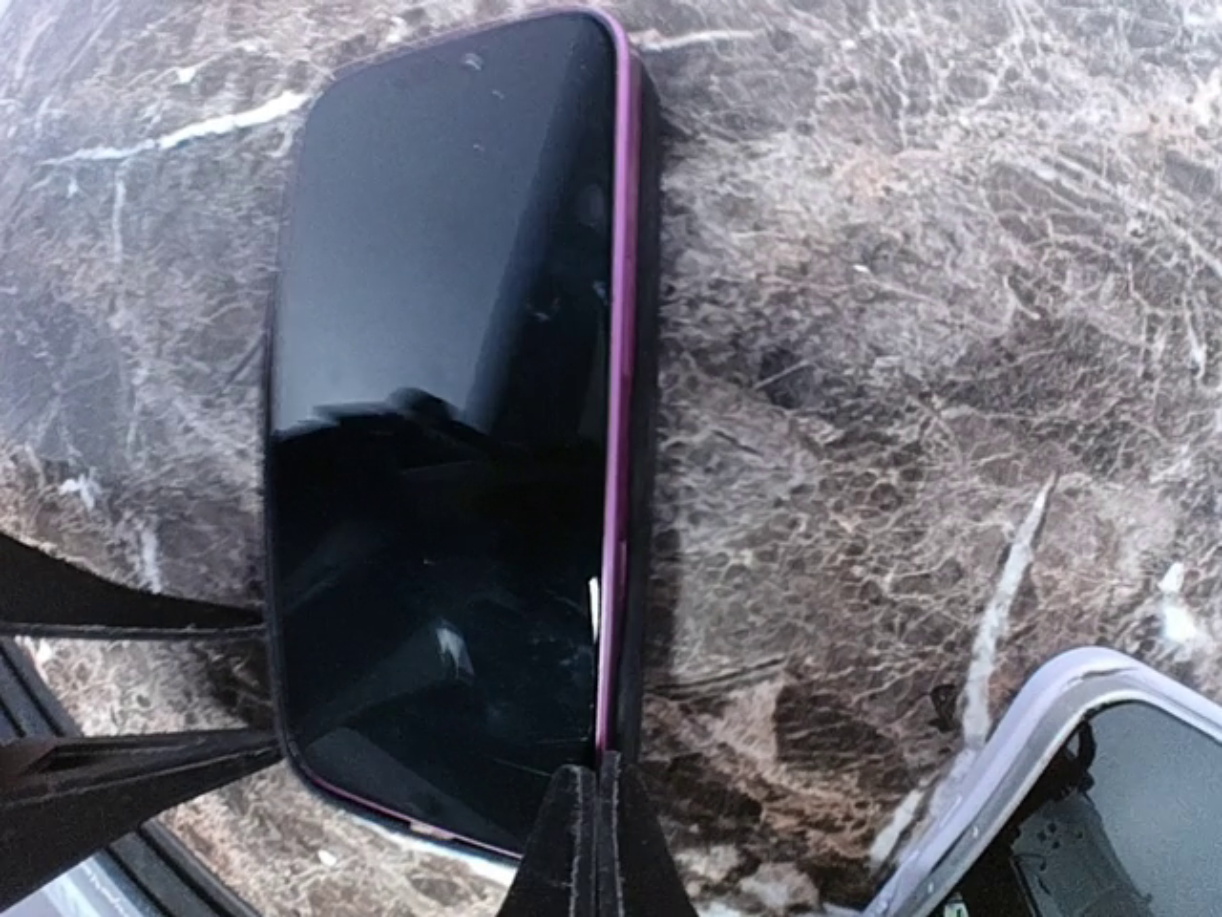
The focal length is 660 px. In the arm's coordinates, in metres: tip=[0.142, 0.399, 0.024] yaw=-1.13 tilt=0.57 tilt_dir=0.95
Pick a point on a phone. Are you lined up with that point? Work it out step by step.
Phone: pixel (464, 333)
Going straight down, the gripper lands at: (621, 757)
Gap right in the image ~ -0.020 m
Gap up in the image ~ 0.072 m
Image right, in the arm's axes = (cos(yaw), sin(yaw)) = (cos(-1.13), sin(-1.13)) = (0.427, -0.904)
Image up, in the arm's axes = (-sin(yaw), cos(yaw)) = (0.904, 0.427)
Move = gap right * image right + gap up * image up = -0.020 * (0.427, -0.904) + 0.072 * (0.904, 0.427) = (0.057, 0.049) m
Target = tip + move = (0.142, 0.399) + (0.057, 0.049) = (0.199, 0.448) m
Length of the move = sqrt(0.057**2 + 0.049**2) = 0.075 m
Lined up (within 0.02 m)? 0.075 >= 0.02, so no
